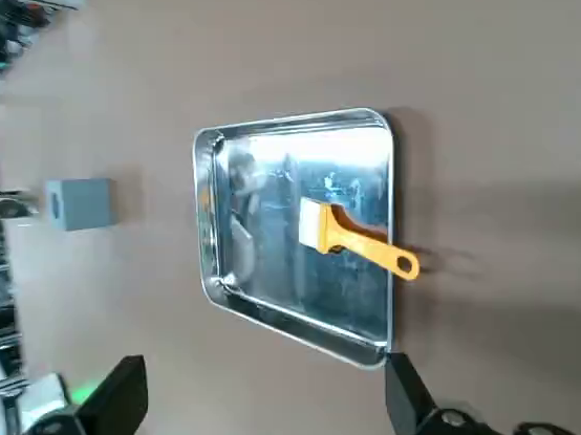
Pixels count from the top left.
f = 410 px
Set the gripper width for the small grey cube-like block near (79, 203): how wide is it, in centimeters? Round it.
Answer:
12 centimeters wide.
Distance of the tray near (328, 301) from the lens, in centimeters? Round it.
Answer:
It's about 37 centimeters away.
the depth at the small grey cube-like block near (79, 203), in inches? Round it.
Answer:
It's 28 inches away.
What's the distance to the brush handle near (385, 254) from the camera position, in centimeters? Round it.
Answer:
Approximately 29 centimeters.
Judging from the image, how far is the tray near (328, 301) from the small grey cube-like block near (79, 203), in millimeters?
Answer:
Somewhere around 536 millimeters.
